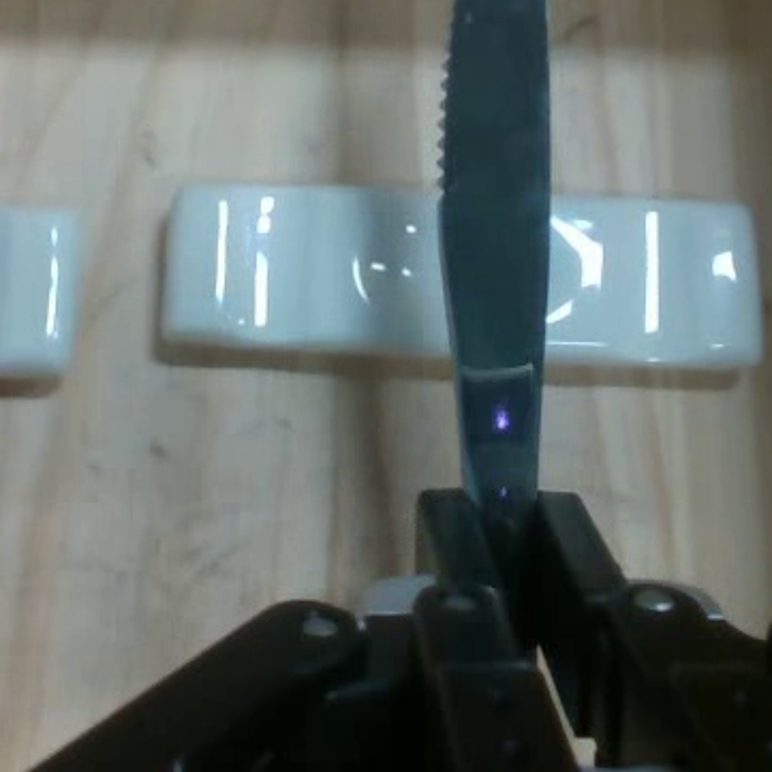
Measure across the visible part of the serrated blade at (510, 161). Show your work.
Physical span ≈ 1.4 cm
Edge pixels: (443, 161), (548, 161)
Span in pixels = 548 - 443 = 105 px
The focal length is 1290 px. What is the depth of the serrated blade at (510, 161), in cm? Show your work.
Depth = focal length · physical span / span in pixels = 1290 · 1.4 / 105 = 17.2 cm
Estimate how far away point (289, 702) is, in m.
0.122
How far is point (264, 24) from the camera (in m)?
0.263
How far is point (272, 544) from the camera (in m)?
0.239
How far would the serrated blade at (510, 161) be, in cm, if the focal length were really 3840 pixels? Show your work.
Depth = focal length · physical span / span in pixels = 3840 · 1.4 / 105 = 51.2 cm
